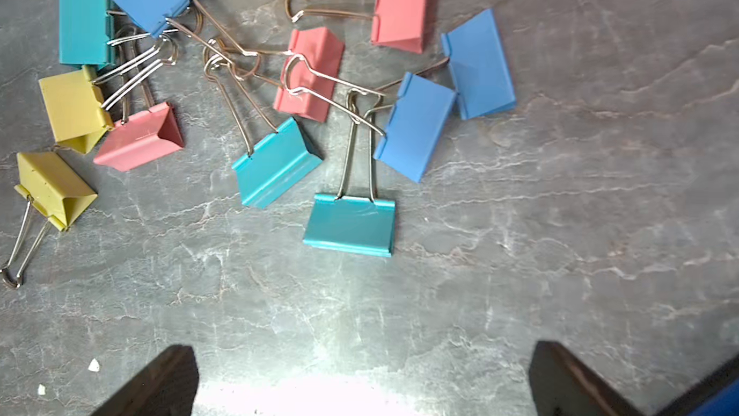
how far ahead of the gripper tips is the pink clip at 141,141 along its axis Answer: ~157 mm
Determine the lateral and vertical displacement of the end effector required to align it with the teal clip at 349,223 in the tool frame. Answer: 7 mm left / 40 mm down
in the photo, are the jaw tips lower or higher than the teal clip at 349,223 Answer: lower
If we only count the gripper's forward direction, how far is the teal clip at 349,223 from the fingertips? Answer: ~116 mm
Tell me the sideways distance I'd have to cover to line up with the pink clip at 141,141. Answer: 146 mm left
